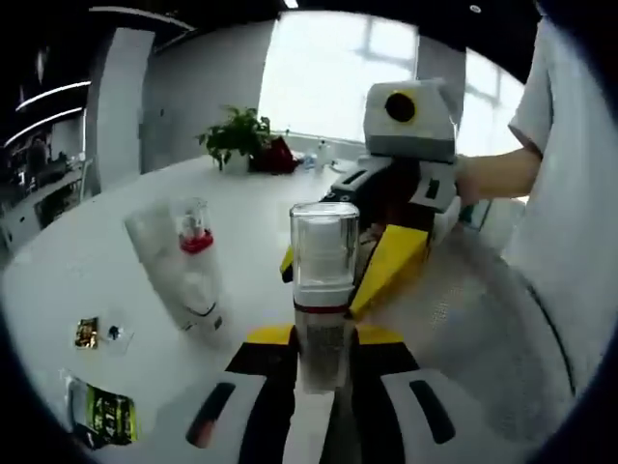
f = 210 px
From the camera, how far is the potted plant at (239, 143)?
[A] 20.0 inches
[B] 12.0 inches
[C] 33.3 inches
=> C
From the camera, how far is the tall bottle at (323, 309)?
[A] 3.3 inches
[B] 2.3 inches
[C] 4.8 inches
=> A
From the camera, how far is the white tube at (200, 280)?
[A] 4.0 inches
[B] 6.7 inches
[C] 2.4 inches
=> B
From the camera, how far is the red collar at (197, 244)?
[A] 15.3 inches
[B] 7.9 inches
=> B
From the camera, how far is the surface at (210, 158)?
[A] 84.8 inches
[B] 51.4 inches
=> B
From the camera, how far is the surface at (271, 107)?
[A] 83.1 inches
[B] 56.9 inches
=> A
